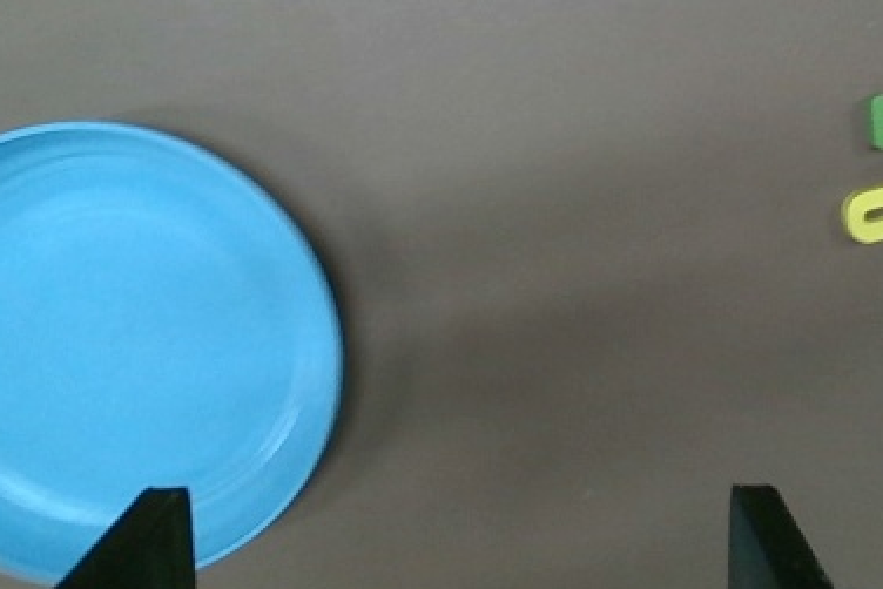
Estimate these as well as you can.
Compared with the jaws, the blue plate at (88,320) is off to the left.
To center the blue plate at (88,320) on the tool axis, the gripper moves 17.6cm left and 2.6cm down.
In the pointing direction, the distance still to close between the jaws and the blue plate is 22.2cm.
